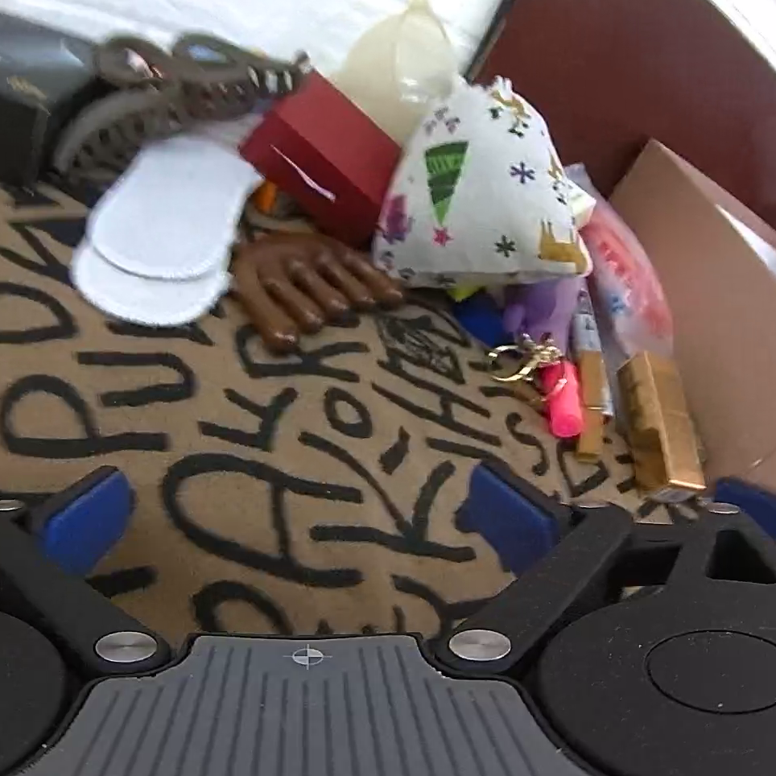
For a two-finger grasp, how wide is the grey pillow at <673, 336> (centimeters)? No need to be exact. This image doesn't seem to have a grey pillow in it.
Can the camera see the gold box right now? Yep
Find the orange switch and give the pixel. No orange switch in view, so I can't say.
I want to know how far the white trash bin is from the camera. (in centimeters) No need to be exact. I can't spot any white trash bin.
